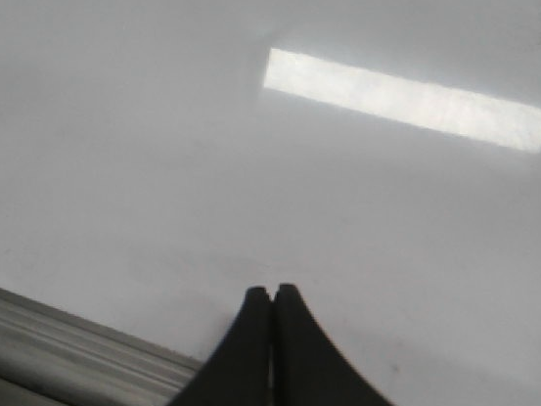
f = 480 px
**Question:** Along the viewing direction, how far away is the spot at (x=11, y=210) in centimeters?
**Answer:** Approximately 16.2 centimetres

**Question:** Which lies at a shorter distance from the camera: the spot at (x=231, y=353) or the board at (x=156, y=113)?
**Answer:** The spot at (x=231, y=353)

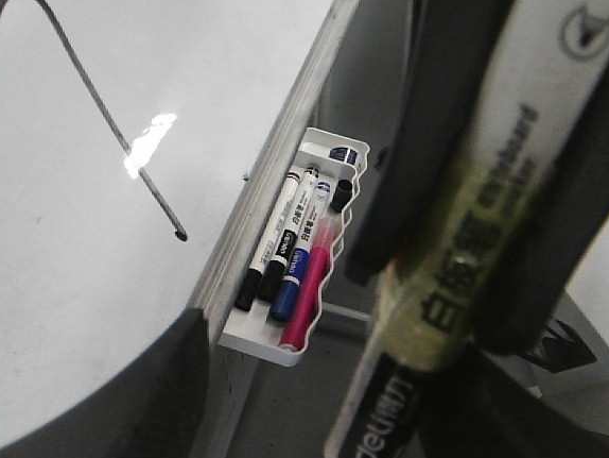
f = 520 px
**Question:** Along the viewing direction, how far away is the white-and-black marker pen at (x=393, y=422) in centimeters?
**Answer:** Approximately 10.1 centimetres

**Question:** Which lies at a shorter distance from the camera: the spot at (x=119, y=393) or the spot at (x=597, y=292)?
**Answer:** The spot at (x=119, y=393)

